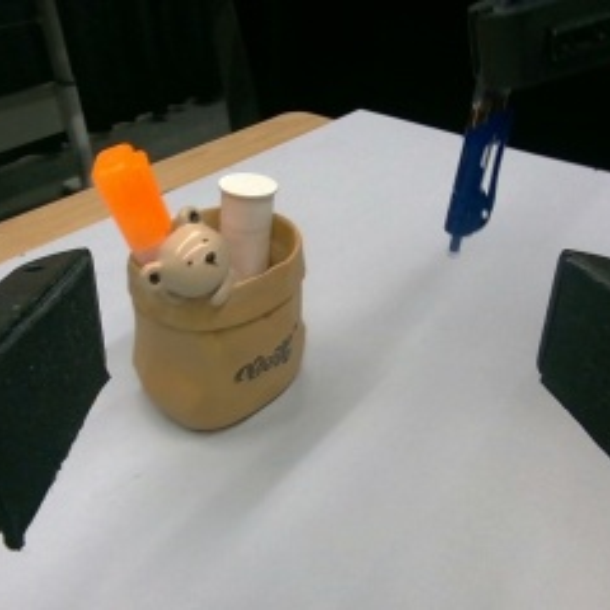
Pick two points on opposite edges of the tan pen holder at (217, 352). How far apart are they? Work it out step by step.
True span ≈ 8.0 cm
Opposite edges: (134, 355), (302, 305)
Span in pixels = sqrt((302 - 134)^2 + (355 - 305)^2) = 175 px
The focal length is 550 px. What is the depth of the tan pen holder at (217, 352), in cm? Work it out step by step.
Depth = focal length * true span / span in pixels = 550 * 8.0 / 175 = 25.1 cm
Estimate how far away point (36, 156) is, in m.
2.201
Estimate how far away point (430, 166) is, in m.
0.493
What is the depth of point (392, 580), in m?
0.202
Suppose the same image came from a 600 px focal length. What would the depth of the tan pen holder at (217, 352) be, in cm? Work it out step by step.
Depth = focal length * true span / span in pixels = 600 * 8.0 / 175 = 27.4 cm
